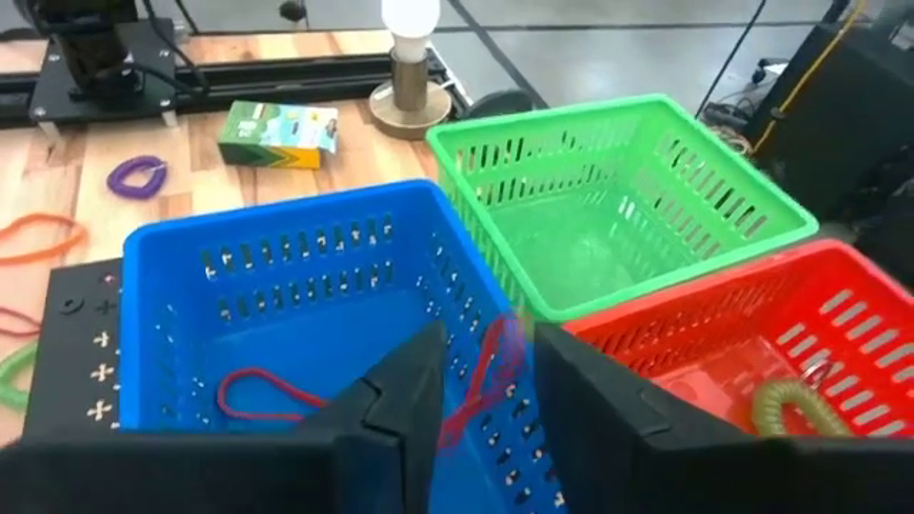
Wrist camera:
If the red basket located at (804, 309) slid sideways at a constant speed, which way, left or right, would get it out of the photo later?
left

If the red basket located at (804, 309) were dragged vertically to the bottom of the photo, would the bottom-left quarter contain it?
no

